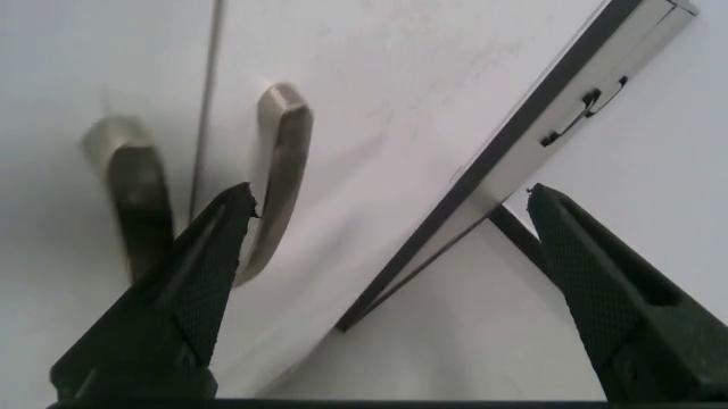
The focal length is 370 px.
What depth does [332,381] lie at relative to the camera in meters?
0.73

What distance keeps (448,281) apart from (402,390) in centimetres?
33.6

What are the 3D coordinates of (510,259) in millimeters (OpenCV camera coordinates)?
(462, 164, 1192)

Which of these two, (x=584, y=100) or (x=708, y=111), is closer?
(x=584, y=100)

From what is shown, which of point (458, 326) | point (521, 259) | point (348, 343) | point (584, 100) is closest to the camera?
point (584, 100)

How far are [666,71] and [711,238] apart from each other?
1.427ft

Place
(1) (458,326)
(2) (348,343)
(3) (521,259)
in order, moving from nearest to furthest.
(2) (348,343)
(1) (458,326)
(3) (521,259)

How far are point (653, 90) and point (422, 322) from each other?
0.80 metres

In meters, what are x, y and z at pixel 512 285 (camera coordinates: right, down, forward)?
(0.445, 0.235, 1.130)

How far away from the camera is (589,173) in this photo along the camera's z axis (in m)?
1.06

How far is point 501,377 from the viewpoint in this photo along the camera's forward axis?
0.92 meters

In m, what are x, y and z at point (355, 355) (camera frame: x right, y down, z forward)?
(-0.020, 0.306, 0.778)

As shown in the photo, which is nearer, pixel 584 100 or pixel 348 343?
pixel 584 100

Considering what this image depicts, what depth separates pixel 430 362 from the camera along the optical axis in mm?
848

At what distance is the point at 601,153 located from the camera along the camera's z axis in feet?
3.36

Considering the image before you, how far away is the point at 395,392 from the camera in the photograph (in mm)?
768

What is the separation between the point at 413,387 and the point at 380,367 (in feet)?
0.28

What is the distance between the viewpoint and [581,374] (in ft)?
3.46

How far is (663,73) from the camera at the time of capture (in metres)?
0.89

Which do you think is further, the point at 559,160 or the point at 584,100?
the point at 559,160

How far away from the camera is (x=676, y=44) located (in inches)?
34.06

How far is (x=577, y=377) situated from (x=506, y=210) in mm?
520

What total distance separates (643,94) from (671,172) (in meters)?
0.21
